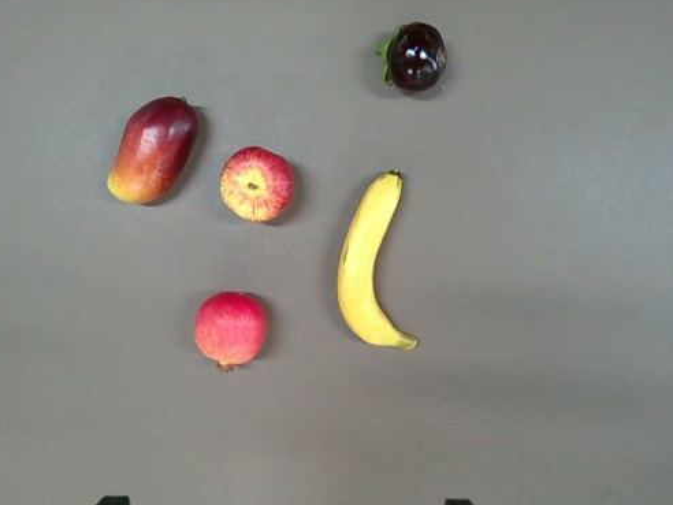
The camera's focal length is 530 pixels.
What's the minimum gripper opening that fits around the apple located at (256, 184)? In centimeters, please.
About 7.2 centimeters.
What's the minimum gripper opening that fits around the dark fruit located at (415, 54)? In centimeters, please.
About 5.7 centimeters.
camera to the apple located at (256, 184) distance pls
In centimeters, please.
That's 51.9 centimeters.
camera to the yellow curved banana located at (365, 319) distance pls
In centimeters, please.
57.0 centimeters.
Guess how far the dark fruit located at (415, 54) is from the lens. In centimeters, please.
Depth: 49.8 centimeters.
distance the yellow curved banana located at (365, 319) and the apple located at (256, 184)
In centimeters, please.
Around 18.0 centimeters, point to point.
